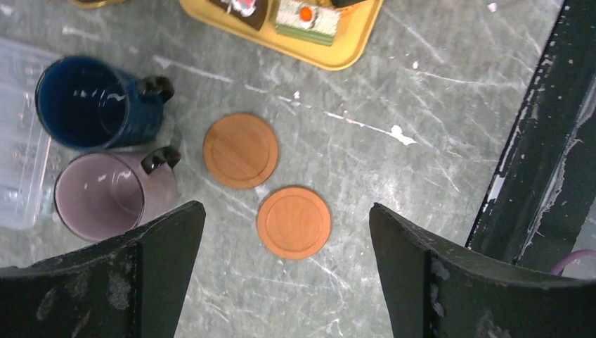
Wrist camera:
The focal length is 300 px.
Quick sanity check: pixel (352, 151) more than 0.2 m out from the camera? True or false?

true

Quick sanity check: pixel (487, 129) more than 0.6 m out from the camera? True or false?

false

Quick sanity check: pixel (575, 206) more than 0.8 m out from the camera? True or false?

false

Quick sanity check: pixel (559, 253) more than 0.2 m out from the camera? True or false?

true

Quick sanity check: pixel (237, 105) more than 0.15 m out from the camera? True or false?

true

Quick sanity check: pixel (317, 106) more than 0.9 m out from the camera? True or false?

false

